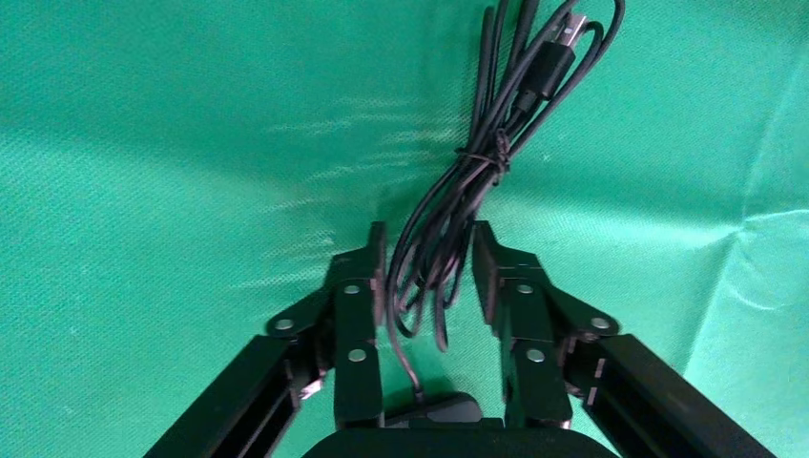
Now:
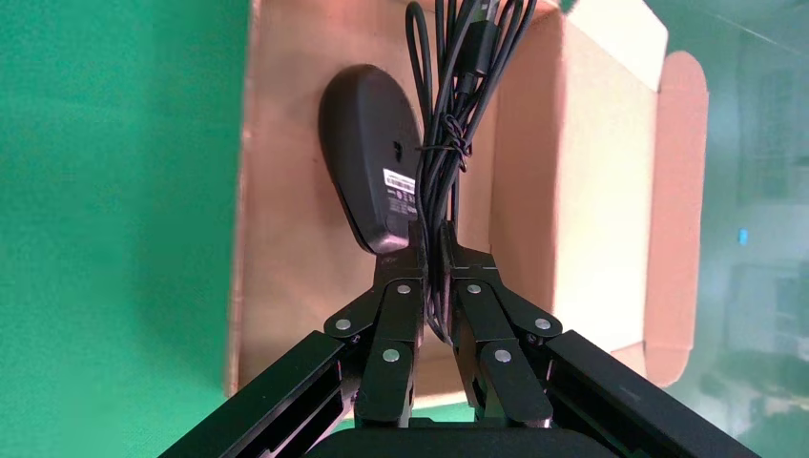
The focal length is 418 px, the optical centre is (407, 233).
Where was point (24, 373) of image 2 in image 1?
out of view
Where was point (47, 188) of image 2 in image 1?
out of view
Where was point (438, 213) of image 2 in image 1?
moved
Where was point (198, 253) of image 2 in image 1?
out of view
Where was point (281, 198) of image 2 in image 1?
out of view
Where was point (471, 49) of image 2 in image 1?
moved
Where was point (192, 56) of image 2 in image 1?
out of view
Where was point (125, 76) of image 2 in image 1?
out of view
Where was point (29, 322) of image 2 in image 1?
out of view
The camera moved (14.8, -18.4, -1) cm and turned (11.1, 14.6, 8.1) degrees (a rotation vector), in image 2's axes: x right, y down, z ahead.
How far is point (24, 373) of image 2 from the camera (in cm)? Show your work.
Same point in image 1: out of view, so can't triangulate
Estimated depth ~ 16.7 cm
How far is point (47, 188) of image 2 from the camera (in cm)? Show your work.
Same point in image 1: out of view, so can't triangulate
Estimated depth ~ 16.9 cm
